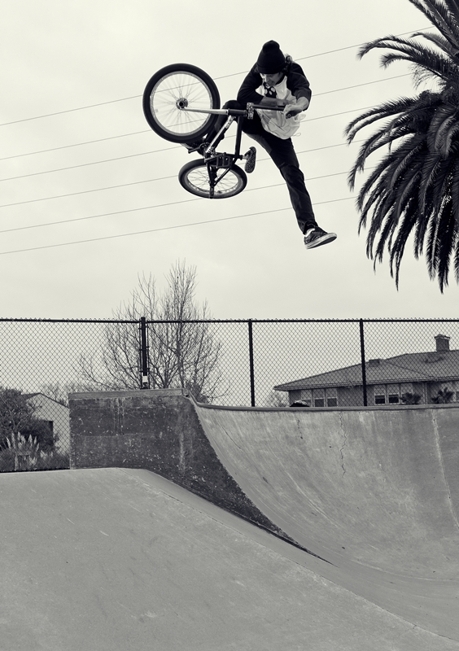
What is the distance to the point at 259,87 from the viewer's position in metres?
6.00

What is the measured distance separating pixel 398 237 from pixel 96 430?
12.2 meters

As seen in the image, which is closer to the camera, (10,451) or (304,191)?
(304,191)

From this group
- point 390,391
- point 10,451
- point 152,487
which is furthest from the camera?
point 390,391

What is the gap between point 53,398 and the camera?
12828 mm

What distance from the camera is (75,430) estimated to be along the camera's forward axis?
6.34 m

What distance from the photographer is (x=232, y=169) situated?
21.1ft

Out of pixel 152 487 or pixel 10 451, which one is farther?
pixel 10 451

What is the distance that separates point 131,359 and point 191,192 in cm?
918

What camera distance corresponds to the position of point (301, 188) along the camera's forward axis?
6.17 meters

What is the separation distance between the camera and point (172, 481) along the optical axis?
19.9 ft

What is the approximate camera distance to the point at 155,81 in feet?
20.3

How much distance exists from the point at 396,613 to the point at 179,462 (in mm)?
2442

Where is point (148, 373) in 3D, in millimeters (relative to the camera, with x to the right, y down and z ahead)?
(-1138, 681, 9086)

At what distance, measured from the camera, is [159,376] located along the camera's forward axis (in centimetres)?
1546

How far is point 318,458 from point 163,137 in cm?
396

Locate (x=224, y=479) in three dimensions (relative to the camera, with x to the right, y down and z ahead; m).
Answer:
(-0.05, 1.41, 5.90)

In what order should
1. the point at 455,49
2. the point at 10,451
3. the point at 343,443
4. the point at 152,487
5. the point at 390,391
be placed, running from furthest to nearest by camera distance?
1. the point at 390,391
2. the point at 455,49
3. the point at 10,451
4. the point at 343,443
5. the point at 152,487

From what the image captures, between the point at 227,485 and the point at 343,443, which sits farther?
the point at 343,443

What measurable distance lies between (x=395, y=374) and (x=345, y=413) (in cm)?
1969

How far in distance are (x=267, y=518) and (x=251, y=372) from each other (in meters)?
5.17

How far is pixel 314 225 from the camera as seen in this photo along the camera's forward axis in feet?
20.4

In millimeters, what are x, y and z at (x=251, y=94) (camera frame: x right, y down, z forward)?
(197, -2103, 5891)
